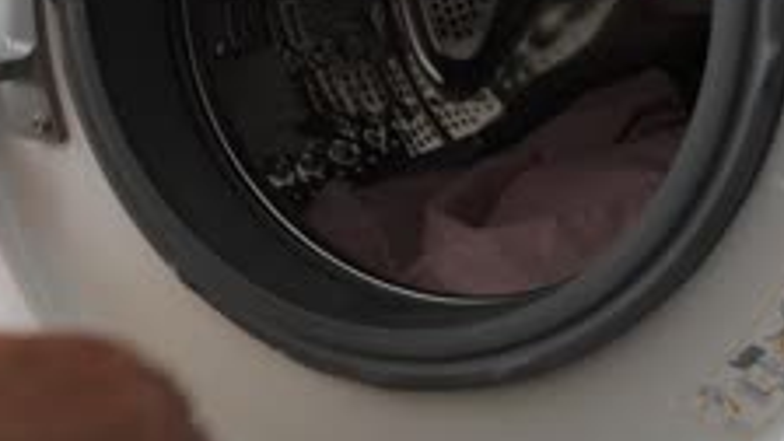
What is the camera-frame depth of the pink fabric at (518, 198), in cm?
89.5
